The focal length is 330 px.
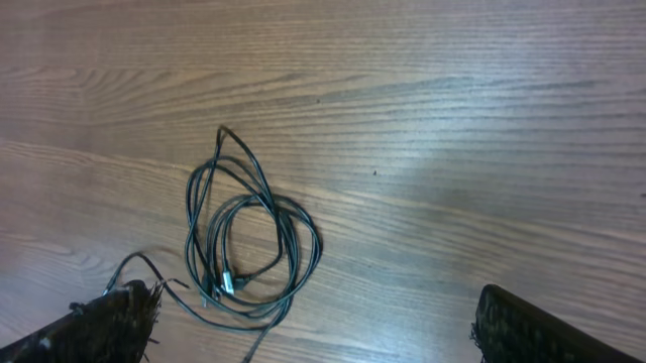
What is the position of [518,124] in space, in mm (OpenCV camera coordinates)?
(174, -48, 285)

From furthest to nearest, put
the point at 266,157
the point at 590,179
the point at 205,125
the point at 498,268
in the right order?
the point at 205,125 > the point at 266,157 > the point at 498,268 > the point at 590,179

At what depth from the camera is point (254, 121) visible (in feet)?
1.26

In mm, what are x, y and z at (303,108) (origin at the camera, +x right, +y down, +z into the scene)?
(-18, -78, 359)

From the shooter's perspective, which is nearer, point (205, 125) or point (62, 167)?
point (205, 125)

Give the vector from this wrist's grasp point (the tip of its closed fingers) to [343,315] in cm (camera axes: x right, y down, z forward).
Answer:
(2.6, 11.5, 26.6)

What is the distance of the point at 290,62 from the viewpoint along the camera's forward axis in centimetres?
36.0

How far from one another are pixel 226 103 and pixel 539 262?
0.36 metres

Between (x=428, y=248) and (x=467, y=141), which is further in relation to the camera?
(x=428, y=248)

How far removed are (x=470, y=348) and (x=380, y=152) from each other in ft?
0.69

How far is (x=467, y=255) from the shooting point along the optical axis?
0.31 m

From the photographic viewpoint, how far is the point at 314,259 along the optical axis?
0.36m

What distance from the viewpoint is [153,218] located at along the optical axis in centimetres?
45.5

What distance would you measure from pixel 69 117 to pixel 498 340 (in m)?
0.62

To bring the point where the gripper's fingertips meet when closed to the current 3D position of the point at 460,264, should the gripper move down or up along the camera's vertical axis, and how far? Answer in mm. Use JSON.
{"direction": "down", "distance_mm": 46}

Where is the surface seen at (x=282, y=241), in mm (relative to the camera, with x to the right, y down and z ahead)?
(-42, 68, 361)

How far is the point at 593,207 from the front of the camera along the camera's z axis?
26.9 centimetres

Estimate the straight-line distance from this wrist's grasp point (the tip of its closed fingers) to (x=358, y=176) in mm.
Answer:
253

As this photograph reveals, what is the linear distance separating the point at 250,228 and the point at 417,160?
20.9 centimetres

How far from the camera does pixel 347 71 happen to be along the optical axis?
0.34m

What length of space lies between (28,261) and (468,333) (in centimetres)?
71.3

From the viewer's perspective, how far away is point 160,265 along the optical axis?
457 mm

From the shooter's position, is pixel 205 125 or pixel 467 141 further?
pixel 205 125

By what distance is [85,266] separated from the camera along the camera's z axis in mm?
520

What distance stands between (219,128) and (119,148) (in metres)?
0.18

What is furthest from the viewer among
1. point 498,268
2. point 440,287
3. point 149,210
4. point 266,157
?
point 149,210

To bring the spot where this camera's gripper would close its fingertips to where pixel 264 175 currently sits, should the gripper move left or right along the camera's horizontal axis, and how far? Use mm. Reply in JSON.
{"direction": "left", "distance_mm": 64}
